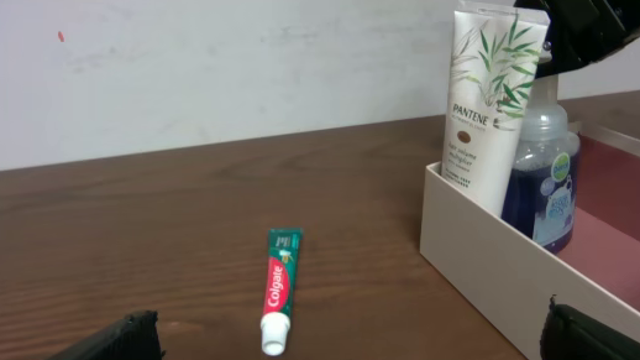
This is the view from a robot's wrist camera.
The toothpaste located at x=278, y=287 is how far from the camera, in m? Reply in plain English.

The estimated depth of the toothpaste located at x=278, y=287 from the camera is 0.32 metres.

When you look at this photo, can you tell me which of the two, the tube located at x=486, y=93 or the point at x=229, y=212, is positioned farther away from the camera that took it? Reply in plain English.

Checking the tube located at x=486, y=93 against the point at x=229, y=212, the farther from the camera turns out to be the point at x=229, y=212.

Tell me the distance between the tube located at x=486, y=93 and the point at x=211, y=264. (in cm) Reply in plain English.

The Euclidean distance from the tube located at x=486, y=93 to the point at x=211, y=264 measures 28 centimetres.

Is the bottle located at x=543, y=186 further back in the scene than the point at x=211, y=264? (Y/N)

N.

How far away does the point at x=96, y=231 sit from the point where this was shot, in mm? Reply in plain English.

From the viewpoint of this photo, the point at x=96, y=231 is 437 millimetres away.

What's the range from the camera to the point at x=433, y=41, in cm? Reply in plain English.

In camera coordinates, the point at x=433, y=41 has a depth of 59 centimetres.

